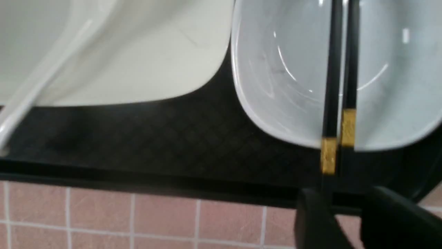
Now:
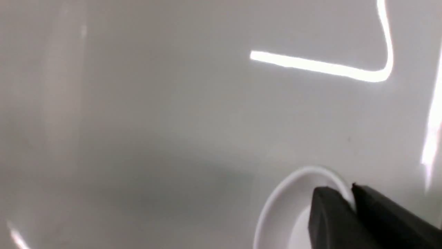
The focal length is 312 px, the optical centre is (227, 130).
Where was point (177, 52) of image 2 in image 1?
out of view
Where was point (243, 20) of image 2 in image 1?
out of view
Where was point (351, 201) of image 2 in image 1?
on the gripper
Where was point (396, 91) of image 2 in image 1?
out of view
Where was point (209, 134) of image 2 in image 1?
out of view
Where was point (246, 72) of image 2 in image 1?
out of view
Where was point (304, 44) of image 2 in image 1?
out of view
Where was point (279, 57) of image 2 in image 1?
out of view
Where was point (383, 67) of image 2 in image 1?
out of view
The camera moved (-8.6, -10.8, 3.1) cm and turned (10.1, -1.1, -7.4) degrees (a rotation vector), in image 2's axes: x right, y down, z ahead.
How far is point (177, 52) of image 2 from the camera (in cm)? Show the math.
Match in image 1: out of view, so can't triangulate
Depth ~ 18.8 cm
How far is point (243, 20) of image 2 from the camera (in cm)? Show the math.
Match in image 1: out of view, so can't triangulate
Depth ~ 18.2 cm
